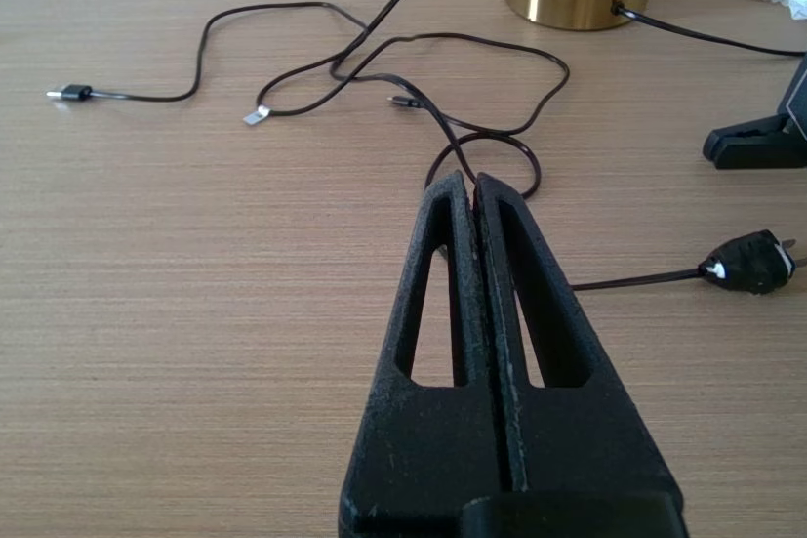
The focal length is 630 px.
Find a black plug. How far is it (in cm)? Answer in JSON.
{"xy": [750, 265], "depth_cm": 34.2}
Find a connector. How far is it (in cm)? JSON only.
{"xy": [74, 92], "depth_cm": 46.4}
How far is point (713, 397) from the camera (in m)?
0.305
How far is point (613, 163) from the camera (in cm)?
41.4
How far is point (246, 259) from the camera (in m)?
0.363
